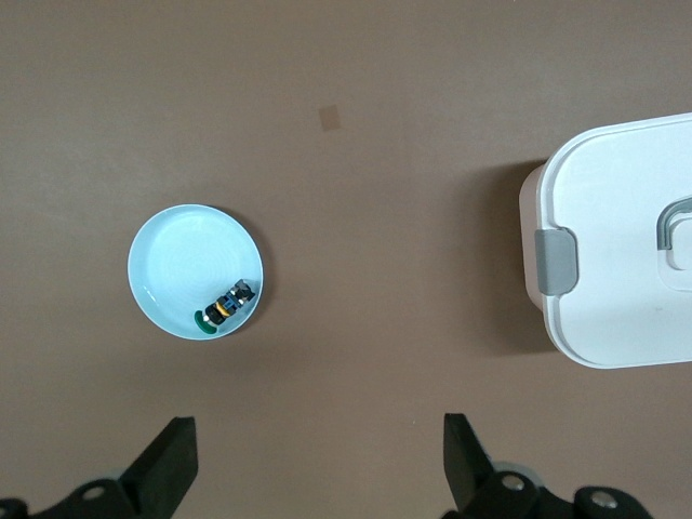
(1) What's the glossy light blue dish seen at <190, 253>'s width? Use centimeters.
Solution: About 18.8 centimeters across.
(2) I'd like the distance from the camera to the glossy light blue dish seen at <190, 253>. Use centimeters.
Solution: It's roughly 57.0 centimeters from the lens.
